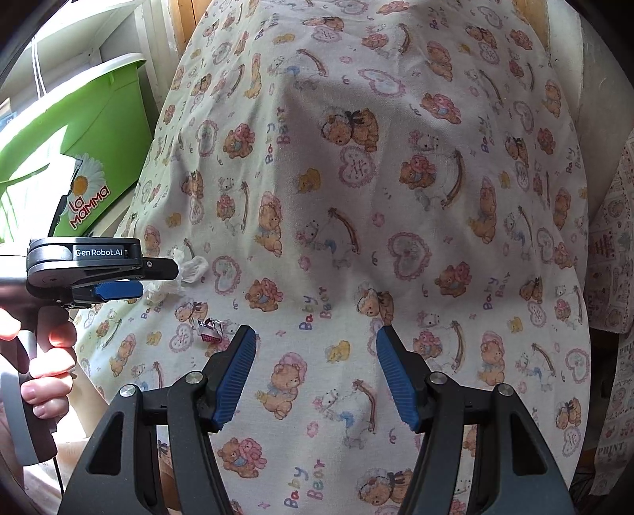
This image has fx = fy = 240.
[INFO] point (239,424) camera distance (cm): 13.6
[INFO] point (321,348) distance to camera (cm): 17.0
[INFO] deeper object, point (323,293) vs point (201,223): point (201,223)
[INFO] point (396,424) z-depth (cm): 12.8
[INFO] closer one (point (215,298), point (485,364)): point (485,364)
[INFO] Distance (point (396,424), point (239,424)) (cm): 10.5
